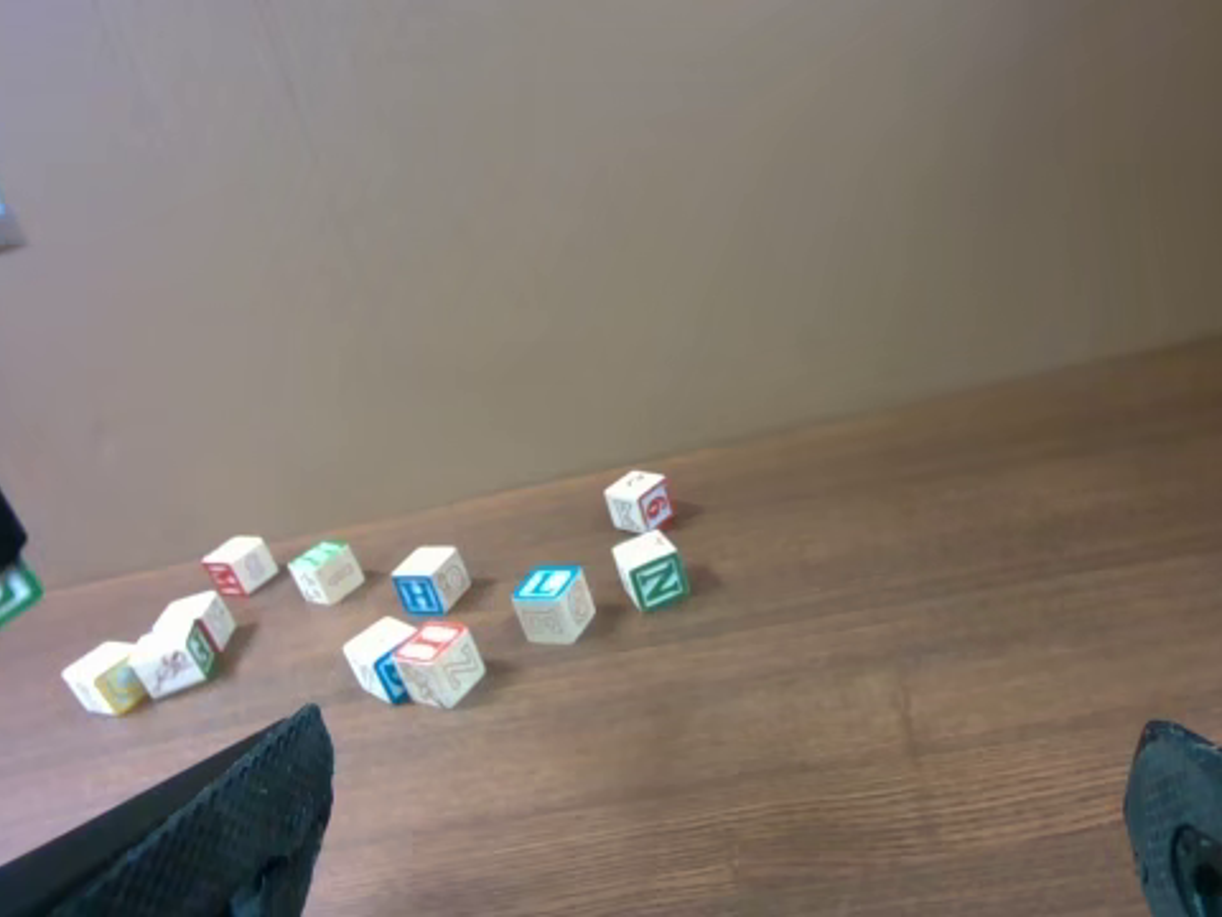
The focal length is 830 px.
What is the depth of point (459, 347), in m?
0.61
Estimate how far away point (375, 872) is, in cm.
33.1
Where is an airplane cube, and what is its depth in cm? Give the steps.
Pixel: (553, 607)
Endpoints: (553, 566), (553, 643)
Span in the image = 643 - 566 = 77 px
Real span ≈ 4.1 cm
Distance from the camera = focal length · real span / span in the image = 830 · 4.1 / 77 = 44.2 cm
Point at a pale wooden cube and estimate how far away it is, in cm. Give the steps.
Pixel: (367, 650)
Endpoints: (372, 694), (383, 619)
Span in the image = √((383 - 372)² + (694 - 619)²) = 76 px
Real span ≈ 3.9 cm
Distance from the camera = focal length · real span / span in the image = 830 · 3.9 / 76 = 42.6 cm
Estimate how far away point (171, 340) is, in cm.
59.8
